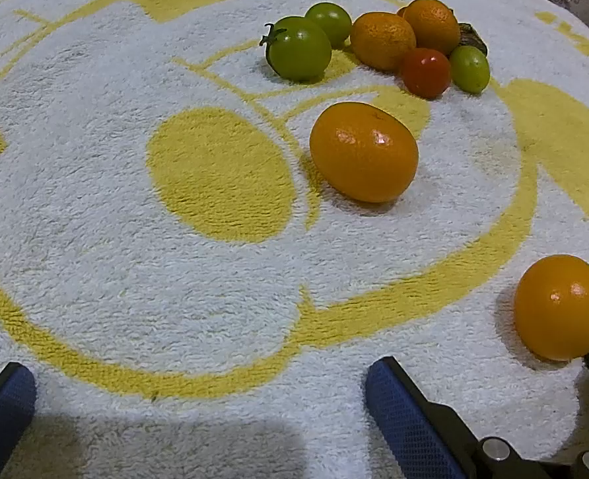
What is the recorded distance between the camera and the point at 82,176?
14.2 cm

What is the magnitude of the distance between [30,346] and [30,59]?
18.8cm

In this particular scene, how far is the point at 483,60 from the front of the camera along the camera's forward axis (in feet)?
0.702

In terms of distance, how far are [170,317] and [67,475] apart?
5.6 centimetres

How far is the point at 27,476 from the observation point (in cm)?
7.7

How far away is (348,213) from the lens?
0.153 meters

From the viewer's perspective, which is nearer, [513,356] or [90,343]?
[90,343]

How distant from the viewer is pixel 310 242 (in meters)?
0.142

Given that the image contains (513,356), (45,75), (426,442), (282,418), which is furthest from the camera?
(45,75)

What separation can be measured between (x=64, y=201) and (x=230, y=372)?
8.9cm

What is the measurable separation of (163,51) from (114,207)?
116 mm

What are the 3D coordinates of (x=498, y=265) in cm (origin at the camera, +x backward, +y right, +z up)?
(-14.8, 8.3, -1.0)

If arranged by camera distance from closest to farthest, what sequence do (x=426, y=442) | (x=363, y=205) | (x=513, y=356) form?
(x=426, y=442) < (x=513, y=356) < (x=363, y=205)

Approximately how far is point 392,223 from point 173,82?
124 millimetres

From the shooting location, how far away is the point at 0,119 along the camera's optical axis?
0.157 meters

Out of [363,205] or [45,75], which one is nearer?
[363,205]

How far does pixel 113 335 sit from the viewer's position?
0.356 ft

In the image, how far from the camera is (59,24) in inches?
8.60

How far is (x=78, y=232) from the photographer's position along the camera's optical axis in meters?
0.127

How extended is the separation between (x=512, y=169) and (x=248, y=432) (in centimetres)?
17.5

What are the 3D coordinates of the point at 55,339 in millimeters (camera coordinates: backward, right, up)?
(-103, -70, -30)

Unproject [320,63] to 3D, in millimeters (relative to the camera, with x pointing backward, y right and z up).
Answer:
(-197, 17, 90)

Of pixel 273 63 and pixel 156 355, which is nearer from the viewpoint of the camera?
pixel 156 355
